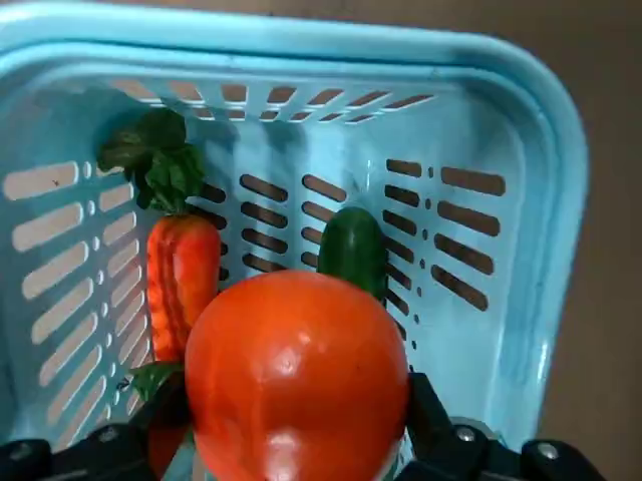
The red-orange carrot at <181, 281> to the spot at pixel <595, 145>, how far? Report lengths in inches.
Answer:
I get 12.8 inches.
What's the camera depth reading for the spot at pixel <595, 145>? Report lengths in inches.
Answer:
Its depth is about 12.0 inches.
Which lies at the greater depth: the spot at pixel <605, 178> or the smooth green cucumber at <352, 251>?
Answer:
The spot at pixel <605, 178> sits farther back.
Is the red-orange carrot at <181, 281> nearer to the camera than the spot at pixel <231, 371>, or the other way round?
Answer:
I'd say the spot at pixel <231, 371>.
